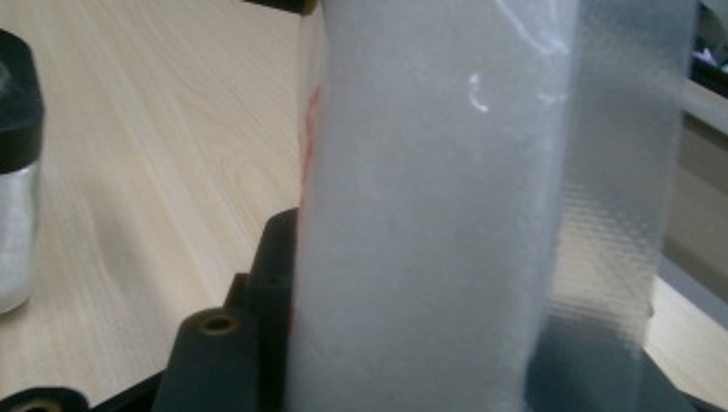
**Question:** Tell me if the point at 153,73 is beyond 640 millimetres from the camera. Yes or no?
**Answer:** no

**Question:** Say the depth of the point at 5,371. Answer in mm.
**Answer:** 151 millimetres

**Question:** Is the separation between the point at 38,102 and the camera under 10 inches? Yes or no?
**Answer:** yes

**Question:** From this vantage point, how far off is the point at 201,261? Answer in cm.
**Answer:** 22.8 centimetres

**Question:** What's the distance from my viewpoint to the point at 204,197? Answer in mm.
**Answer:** 269 millimetres

